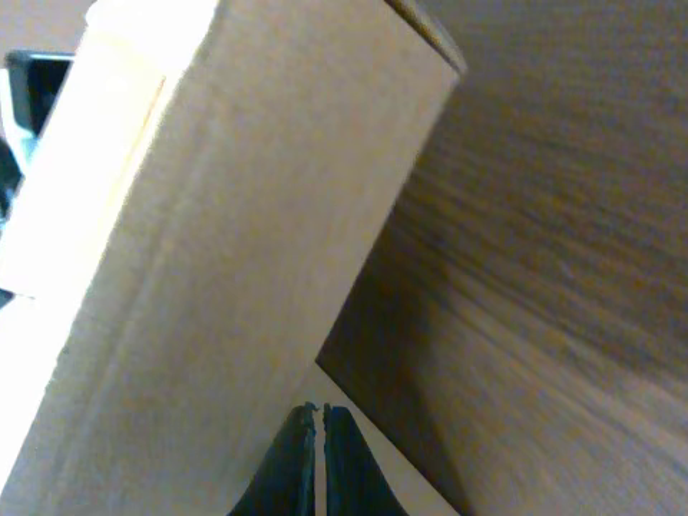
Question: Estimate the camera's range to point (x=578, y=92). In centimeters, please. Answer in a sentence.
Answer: The estimated depth of point (x=578, y=92) from the camera is 10.4 centimeters.

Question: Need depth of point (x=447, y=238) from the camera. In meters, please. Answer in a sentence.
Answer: In this image, the depth of point (x=447, y=238) is roughly 0.141 meters.

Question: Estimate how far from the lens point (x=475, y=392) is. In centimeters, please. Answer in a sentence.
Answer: Relative to the camera, point (x=475, y=392) sits at a depth of 13.8 centimeters.

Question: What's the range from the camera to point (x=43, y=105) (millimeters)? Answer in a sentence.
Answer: Point (x=43, y=105) has a depth from the camera of 251 millimeters.

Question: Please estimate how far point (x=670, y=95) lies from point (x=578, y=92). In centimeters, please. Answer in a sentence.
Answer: Between point (x=670, y=95) and point (x=578, y=92), the distance is 1.8 centimeters.

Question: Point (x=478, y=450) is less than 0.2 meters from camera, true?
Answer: Yes.

